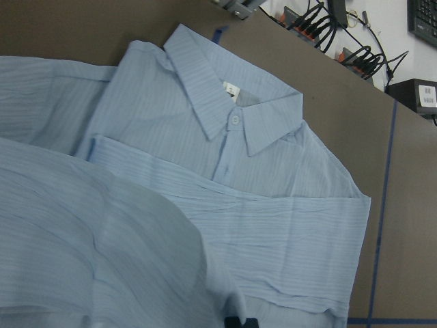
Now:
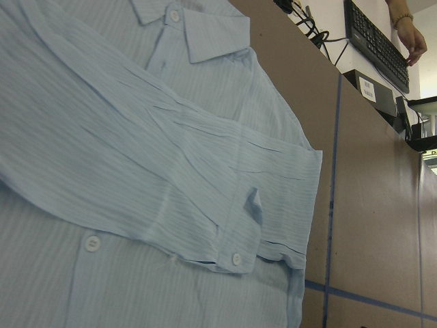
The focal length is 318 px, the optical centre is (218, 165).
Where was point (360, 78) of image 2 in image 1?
[420, 86]
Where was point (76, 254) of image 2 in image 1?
out of view
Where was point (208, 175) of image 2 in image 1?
[265, 253]
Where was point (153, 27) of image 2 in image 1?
[218, 137]
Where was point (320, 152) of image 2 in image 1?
[369, 199]
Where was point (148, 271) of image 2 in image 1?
out of view
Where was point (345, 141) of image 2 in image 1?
[396, 174]
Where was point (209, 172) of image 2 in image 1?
[265, 250]
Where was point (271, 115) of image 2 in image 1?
[321, 177]
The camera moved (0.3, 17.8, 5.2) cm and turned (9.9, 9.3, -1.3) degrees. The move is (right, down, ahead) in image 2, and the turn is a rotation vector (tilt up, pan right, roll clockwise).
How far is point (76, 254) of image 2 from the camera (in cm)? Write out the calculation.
Same point in image 1: out of view, so can't triangulate
Estimated depth: about 24.9 cm
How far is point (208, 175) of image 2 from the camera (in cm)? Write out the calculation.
Same point in image 1: (265, 253)
Lens distortion: small
Without the rotation = (265, 253) rotated by (-9.9, -9.3, 1.3) degrees = (212, 315)
Parallax in y = 315 - 175 = 140 px
Pixels from centre = 315 - 165 = 150 px
Depth = (focal length * move down - pixels from centre * move ahead) / parallax = (318 * 17.8 - 150 * 5.2) / 140 = (5660.4 - 780) / 140 = 4880.4 / 140 = 34.9 cm
